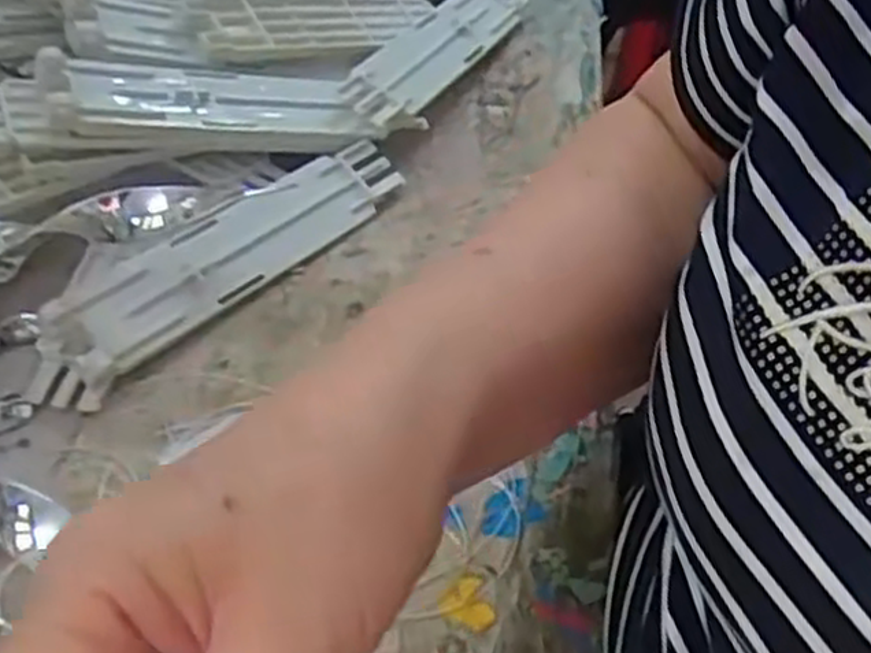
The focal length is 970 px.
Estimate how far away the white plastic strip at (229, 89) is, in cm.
45.9
